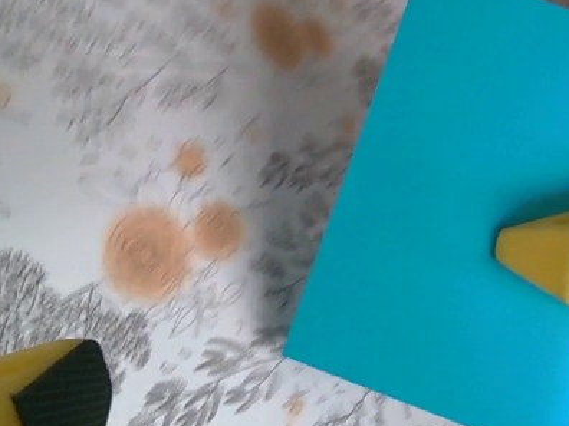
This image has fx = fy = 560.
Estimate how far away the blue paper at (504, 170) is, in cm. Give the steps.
Physical size ≈ 19.1 cm
Edges: (422, 408), (561, 8)
Apparent size = √((561 − 422)² + (408 − 8)²) = 423 px
Depth = focal length × physical size / apparent size = 560 × 19.1 / 423 = 25.3 cm
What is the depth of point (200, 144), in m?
0.289
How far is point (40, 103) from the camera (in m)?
0.231
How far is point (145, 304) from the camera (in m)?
0.240
